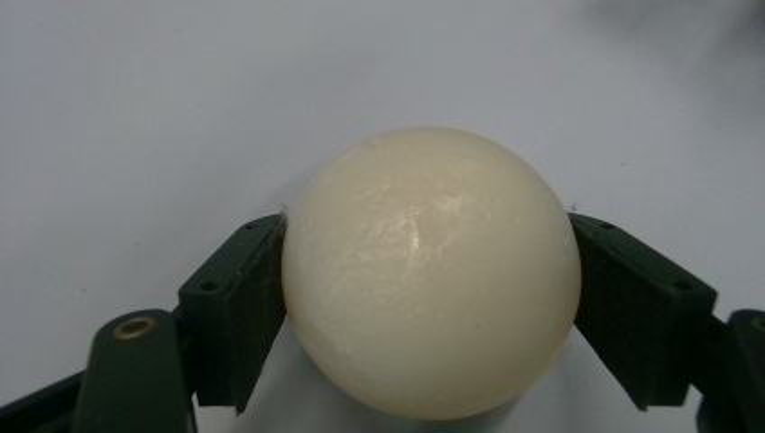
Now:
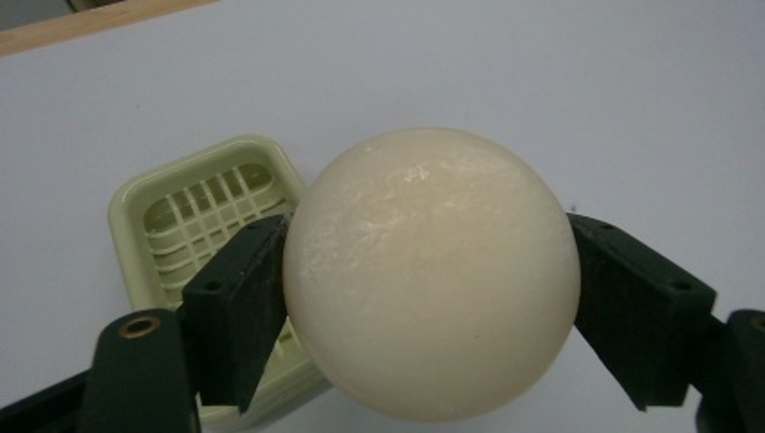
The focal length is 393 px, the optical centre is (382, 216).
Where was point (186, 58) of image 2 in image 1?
out of view
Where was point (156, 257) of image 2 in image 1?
out of view
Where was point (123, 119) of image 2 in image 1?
out of view
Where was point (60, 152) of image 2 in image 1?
out of view
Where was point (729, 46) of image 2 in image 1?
out of view
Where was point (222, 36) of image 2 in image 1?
out of view
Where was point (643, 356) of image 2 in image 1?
on the gripper
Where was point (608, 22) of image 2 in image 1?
out of view
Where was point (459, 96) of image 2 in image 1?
out of view
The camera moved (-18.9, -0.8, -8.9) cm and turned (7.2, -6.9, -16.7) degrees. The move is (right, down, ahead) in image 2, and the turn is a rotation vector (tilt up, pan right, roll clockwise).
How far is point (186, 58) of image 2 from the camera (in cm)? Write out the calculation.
In image 1: out of view, so can't triangulate
Estimated depth ≈ 27.7 cm
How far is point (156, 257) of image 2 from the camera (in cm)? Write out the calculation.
In image 1: out of view, so can't triangulate
Estimated depth ≈ 18.1 cm
